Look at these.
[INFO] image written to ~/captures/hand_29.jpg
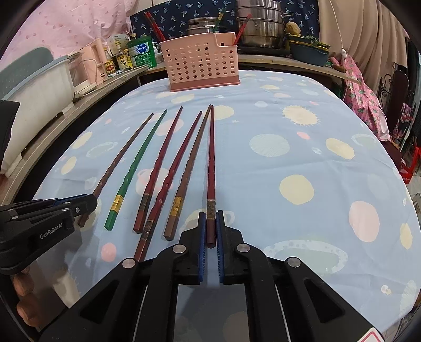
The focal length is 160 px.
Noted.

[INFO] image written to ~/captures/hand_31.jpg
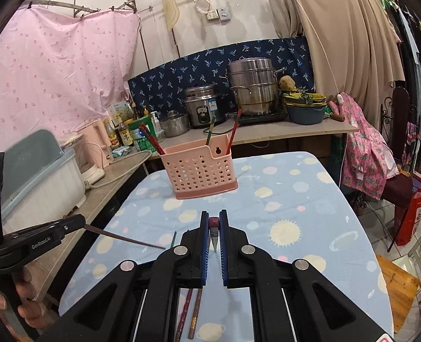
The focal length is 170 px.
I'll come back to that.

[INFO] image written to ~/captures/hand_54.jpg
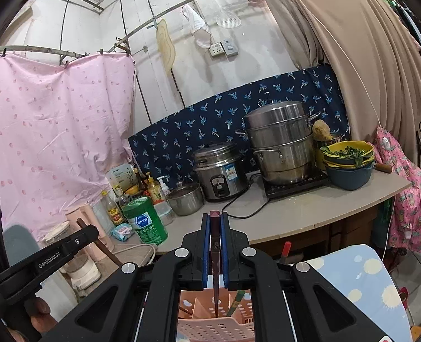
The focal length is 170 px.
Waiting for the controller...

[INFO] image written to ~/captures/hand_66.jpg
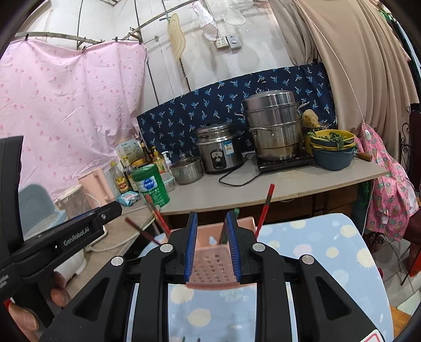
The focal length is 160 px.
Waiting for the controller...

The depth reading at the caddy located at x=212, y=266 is 28.4 cm.
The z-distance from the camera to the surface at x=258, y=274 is 6.2 cm.
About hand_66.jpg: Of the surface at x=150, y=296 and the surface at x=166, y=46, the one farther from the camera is the surface at x=166, y=46.
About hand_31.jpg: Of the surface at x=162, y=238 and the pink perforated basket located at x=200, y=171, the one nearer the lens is the surface at x=162, y=238.
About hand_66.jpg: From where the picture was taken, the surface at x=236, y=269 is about 6.9 cm away.
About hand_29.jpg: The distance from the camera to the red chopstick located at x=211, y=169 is 16.9 cm.
